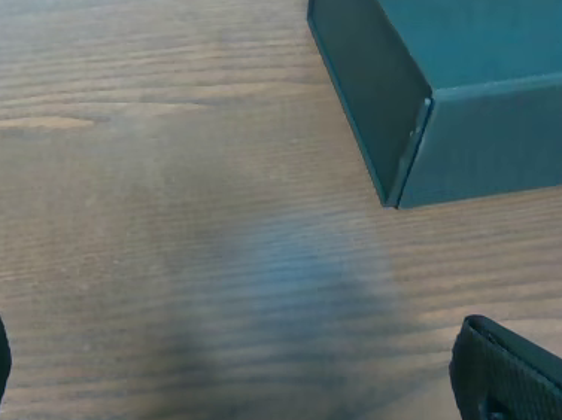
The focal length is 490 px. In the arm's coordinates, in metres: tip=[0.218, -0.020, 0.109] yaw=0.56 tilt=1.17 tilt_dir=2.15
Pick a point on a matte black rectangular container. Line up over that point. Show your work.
Matte black rectangular container: pixel (506, 9)
Going straight down, the gripper lands: below the image
Error right in the image ≈ 0.129 m
Error up in the image ≈ 0.166 m
Image right, in the arm's axes = (cos(yaw), sin(yaw)) = (cos(0.56), sin(0.56)) = (0.847, 0.531)
Image up, in the arm's axes = (-sin(yaw), cos(yaw)) = (-0.531, 0.847)
Move = error right × image right + error up × image up = 0.129 × (0.847, 0.531) + 0.166 × (-0.531, 0.847) = (0.021, 0.209) m
New position = tip + move = (0.218, -0.020) + (0.021, 0.209) = (0.239, 0.189) m
Distance to move = √(0.021² + 0.209²) = 0.210 m
Lined up already (within 0.02 m)? 0.210 ≥ 0.02, so no
